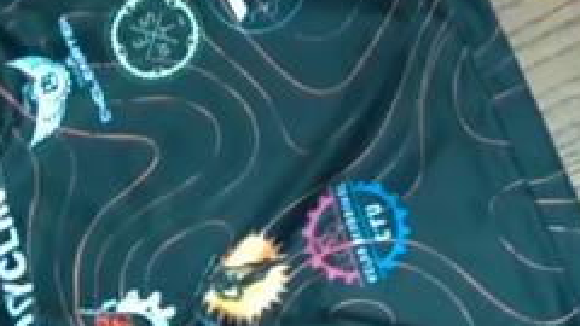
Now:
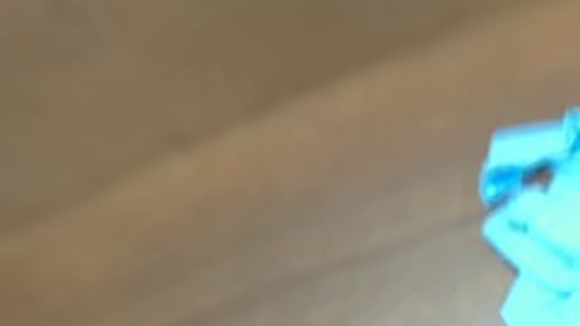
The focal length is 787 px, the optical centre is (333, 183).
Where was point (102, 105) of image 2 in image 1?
out of view
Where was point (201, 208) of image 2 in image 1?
out of view
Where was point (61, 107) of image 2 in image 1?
out of view
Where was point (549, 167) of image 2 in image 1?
out of view
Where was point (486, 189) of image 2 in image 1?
out of view
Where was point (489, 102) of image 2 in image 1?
out of view
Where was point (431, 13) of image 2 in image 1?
out of view
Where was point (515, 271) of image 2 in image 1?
out of view
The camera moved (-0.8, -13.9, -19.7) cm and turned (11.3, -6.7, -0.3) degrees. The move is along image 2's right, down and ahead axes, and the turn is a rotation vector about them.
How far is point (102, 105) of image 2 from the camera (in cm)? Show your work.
Same point in image 1: out of view, so can't triangulate
Depth ~ 62.1 cm
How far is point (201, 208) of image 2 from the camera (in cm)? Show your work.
Same point in image 1: out of view, so can't triangulate
Depth ~ 65.6 cm
